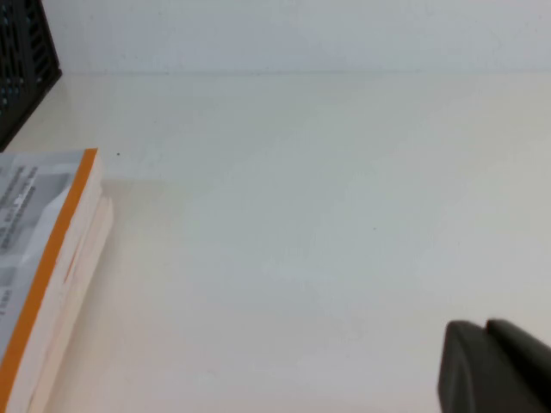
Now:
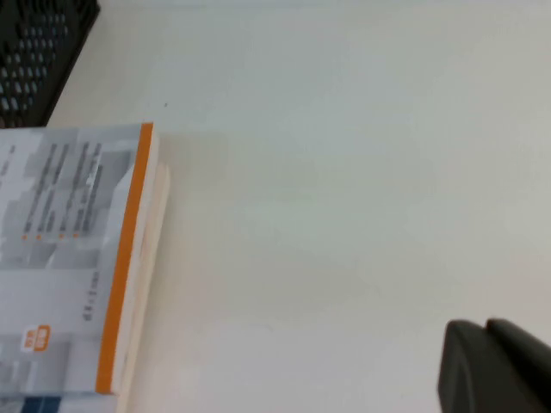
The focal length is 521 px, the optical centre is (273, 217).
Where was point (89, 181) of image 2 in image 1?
[17, 201]
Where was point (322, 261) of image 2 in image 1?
[278, 301]
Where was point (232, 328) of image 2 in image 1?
[170, 372]
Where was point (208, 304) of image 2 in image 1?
[144, 346]
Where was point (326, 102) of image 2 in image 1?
[285, 155]
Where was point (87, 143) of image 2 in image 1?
[23, 166]
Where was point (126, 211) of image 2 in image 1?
[54, 229]
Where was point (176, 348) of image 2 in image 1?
[100, 397]
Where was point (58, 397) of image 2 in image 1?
out of view
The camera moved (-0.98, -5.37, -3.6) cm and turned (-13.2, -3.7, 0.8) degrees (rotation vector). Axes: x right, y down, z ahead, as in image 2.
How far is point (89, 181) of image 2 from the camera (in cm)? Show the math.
Same point in image 1: (17, 201)
Lens distortion: small
Corrected for the turn = (17, 201) rotated by (13.2, 3.7, -0.8) degrees = (49, 84)
Shift in y = 84 − 181 = -97 px
Pixels from centre = 84 − 217 = -133 px
Depth = (focal length × move down − pixels from centre × move ahead) ÷ shift = (521 × (-5.37) − (-133) × (-3.6)) ÷ (-97) = (-2797.77 − 478.8) ÷ (-97) = -3276.57 ÷ (-97) = 33.8 cm
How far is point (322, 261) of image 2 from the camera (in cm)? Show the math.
Same point in image 1: (278, 301)
Lens distortion: small
Corrected for the turn = (278, 301) rotated by (13.2, 3.7, -0.8) degrees = (312, 180)
Shift in y = 180 − 261 = -81 px
Pixels from centre = 180 − 217 = -37 px
Depth = (focal length × move down − pixels from centre × move ahead) ÷ shift = (521 × (-5.37) − (-37) × (-3.6)) ÷ (-81) = (-2797.77 − 133.2) ÷ (-81) = -2930.97 ÷ (-81) = 36.2 cm
